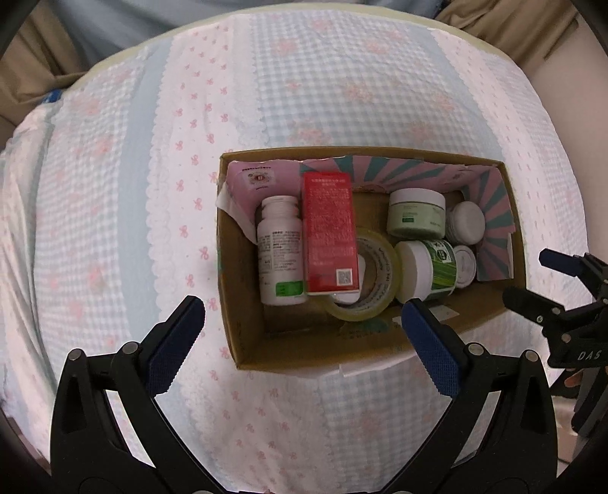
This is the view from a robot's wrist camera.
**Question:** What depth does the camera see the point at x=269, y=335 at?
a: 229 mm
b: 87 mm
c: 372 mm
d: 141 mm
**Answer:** a

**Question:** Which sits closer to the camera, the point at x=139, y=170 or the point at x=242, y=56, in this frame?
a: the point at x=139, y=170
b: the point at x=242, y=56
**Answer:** a

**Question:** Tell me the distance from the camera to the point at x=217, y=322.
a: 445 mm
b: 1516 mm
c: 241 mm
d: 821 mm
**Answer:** c

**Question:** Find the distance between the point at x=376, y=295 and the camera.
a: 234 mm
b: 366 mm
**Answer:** a

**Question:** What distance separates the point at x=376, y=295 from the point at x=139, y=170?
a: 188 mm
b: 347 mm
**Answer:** b

